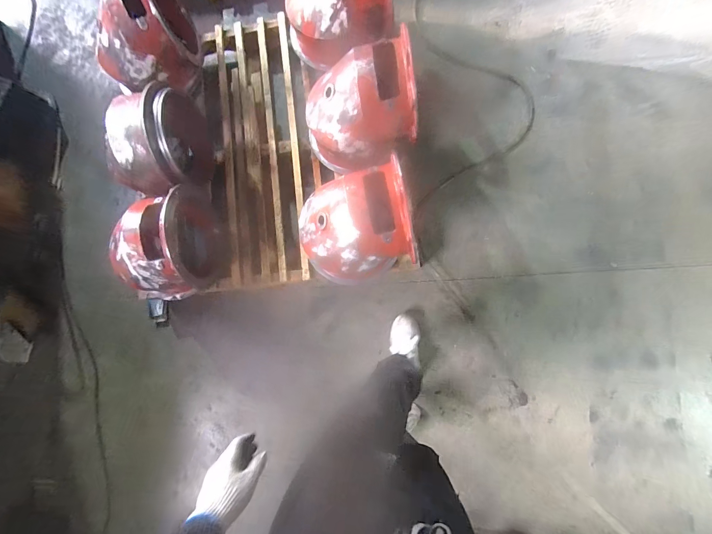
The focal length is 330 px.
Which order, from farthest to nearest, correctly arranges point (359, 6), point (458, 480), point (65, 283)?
point (65, 283) → point (458, 480) → point (359, 6)

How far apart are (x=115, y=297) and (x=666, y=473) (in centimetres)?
216.3

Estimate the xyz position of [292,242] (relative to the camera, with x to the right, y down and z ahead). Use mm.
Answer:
(-271, -103, 1418)

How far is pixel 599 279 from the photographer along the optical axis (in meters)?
1.220

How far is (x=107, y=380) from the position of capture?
4.699ft

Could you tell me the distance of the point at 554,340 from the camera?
1.234m

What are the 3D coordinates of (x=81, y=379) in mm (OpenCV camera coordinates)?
(-1181, 483, 1432)

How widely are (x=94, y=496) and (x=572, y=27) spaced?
2.708 m

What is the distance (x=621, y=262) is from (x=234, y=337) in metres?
1.478

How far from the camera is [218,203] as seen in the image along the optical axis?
1341 mm

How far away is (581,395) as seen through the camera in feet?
3.928

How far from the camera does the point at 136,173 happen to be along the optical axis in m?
1.065

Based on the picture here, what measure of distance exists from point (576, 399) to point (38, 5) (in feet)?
9.650

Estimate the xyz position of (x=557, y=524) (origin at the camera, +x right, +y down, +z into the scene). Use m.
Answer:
(0.689, 0.881, 1.145)

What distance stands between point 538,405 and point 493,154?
0.952 metres

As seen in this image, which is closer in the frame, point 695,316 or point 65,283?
point 695,316

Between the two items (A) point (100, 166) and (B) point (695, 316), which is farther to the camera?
(A) point (100, 166)

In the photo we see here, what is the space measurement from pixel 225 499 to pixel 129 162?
3.346 ft

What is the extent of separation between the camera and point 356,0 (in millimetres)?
1040

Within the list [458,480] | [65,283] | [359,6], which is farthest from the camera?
[65,283]

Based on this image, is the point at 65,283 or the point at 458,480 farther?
the point at 65,283

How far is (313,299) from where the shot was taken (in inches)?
51.64

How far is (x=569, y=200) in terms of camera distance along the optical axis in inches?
48.02
